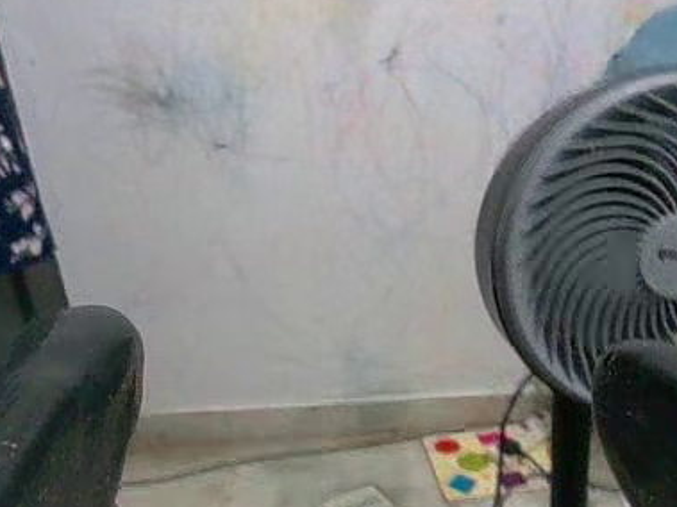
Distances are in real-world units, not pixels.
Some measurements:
pixel (77, 479) / pixel (601, 161) distance ... 51 centimetres.
pixel (540, 61) to pixel (322, 136) dist ... 39 centimetres.
range to pixel (540, 61) ... 127 centimetres.
pixel (77, 479) depth ... 7 centimetres.
pixel (438, 56) / pixel (8, 381) distance ... 126 centimetres.
